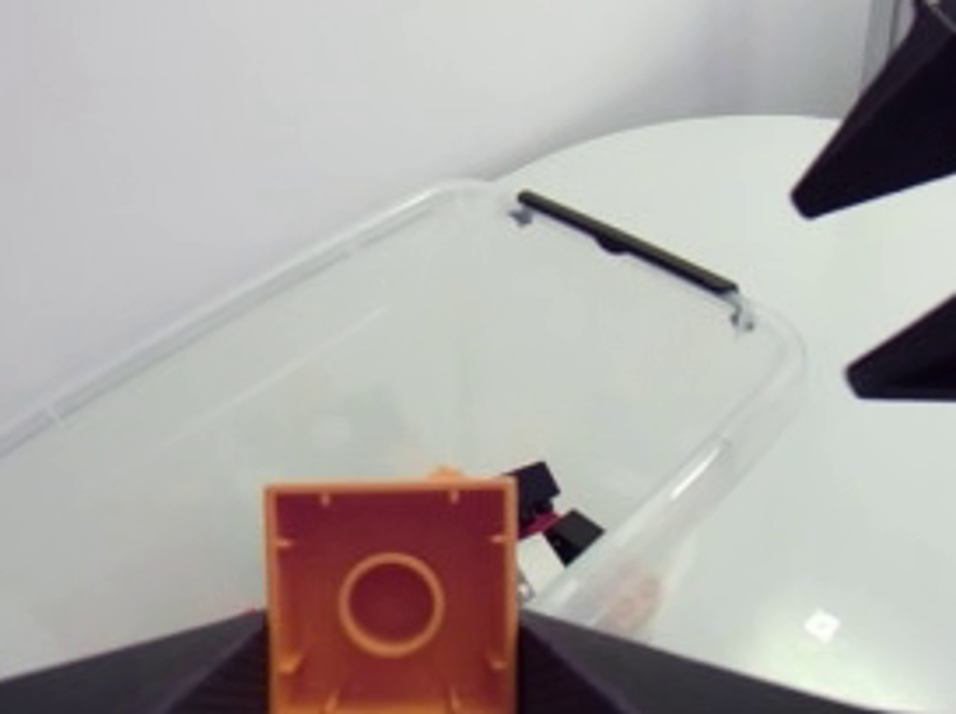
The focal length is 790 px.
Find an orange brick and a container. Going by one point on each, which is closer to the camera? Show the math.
Orange brick: pixel (393, 589), depth ~ 10.2 cm
Container: pixel (351, 260), depth ~ 33.2 cm
Compare the depths: 10.2 < 33.2
Closer to the camera: orange brick
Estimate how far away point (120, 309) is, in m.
0.553
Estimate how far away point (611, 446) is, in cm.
35.4
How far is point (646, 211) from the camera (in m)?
0.655
